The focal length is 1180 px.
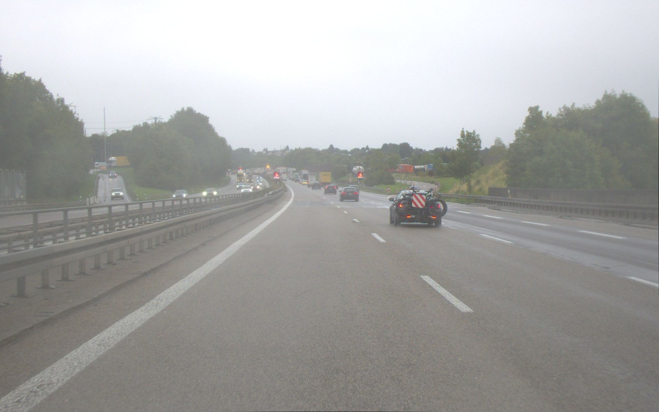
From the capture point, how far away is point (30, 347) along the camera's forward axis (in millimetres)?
11500

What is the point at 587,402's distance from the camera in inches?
344

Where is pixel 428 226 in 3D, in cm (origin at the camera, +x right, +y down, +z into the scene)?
(377, 90, 4378)

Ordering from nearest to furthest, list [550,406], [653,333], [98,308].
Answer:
[550,406] < [653,333] < [98,308]

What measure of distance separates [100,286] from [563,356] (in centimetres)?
869

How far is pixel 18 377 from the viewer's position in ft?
31.6

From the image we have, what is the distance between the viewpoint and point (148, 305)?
15.8 meters

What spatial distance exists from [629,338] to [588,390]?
11.9ft

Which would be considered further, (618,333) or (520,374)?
(618,333)

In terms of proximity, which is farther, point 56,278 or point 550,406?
point 56,278

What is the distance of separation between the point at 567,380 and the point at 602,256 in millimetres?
18373

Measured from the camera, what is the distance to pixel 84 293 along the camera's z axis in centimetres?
1667

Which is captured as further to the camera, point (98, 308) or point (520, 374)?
point (98, 308)

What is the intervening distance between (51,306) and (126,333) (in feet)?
9.09

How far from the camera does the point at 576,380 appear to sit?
383 inches

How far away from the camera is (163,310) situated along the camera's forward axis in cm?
1521

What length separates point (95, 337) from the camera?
12.1 meters

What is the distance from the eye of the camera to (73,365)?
10.3m

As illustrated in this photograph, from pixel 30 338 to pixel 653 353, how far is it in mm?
6136

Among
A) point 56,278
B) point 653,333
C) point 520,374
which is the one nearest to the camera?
point 520,374

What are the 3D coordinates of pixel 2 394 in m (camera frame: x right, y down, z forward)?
(-2.46, 1.45, 8.89)

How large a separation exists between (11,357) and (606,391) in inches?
207

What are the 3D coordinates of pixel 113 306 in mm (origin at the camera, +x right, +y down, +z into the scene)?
(-2816, 1364, 15504)
